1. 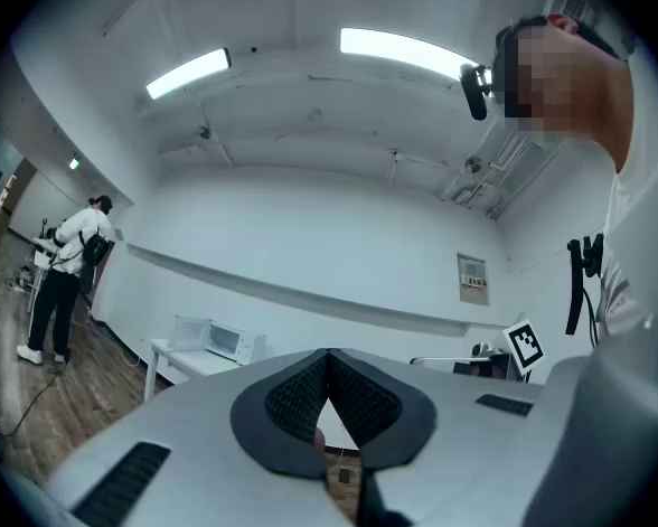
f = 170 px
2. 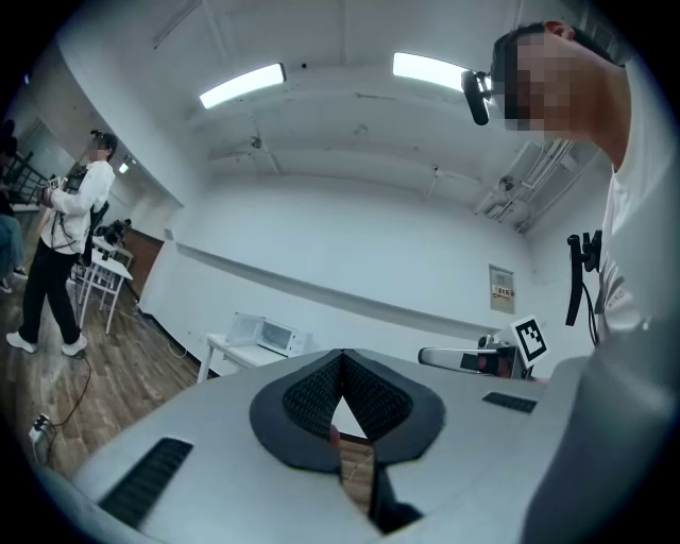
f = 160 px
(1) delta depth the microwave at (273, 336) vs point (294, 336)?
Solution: The microwave at (273, 336) is farther from the camera than point (294, 336) by 0.24 m.
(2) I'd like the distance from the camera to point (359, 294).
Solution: Relative to the camera, point (359, 294) sits at a depth of 1.59 m.
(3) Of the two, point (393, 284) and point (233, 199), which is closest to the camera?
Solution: For point (393, 284) versus point (233, 199), closer to the camera is point (393, 284).
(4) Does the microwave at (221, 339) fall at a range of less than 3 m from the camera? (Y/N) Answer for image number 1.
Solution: Y.
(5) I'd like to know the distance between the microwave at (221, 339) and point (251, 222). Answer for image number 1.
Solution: Measured point to point, the microwave at (221, 339) and point (251, 222) are 1.31 m apart.
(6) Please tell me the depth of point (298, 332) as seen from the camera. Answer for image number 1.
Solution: Measured from the camera, point (298, 332) is 1.53 m away.
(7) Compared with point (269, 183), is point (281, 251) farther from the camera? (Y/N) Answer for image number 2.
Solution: N.
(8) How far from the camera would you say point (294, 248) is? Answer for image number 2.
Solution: The estimated depth of point (294, 248) from the camera is 1.85 m.
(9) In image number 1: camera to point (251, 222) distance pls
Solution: Along the camera's viewing axis, point (251, 222) is 1.84 m out.
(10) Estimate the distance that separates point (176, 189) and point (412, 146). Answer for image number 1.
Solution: The Euclidean distance from point (176, 189) to point (412, 146) measures 3.66 m.
